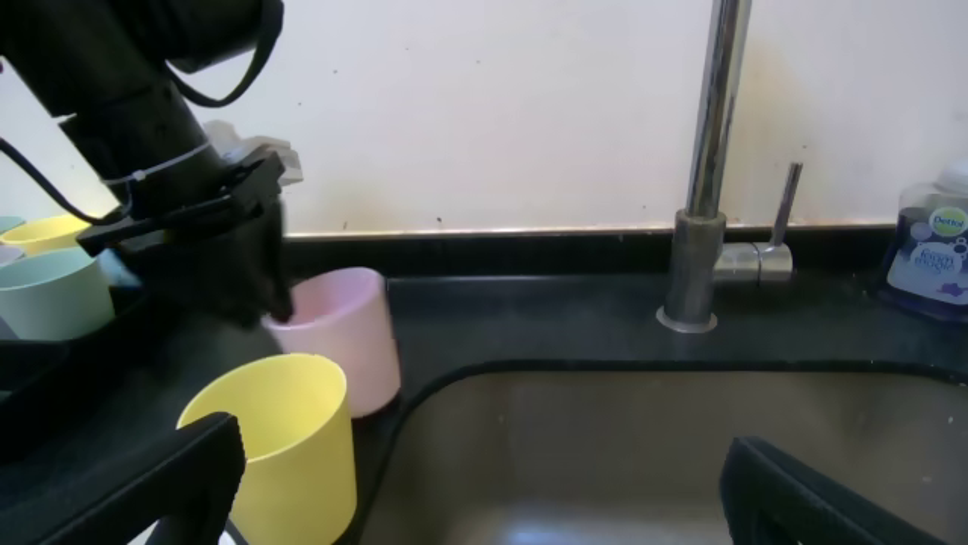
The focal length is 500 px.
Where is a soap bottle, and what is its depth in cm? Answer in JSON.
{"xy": [924, 241], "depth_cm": 43.8}
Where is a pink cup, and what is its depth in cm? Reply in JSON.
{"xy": [341, 333], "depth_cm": 30.2}
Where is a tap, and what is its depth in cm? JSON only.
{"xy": [704, 197], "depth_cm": 39.6}
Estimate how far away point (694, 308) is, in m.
0.42
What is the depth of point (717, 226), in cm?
39.5
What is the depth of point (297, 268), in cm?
52.5
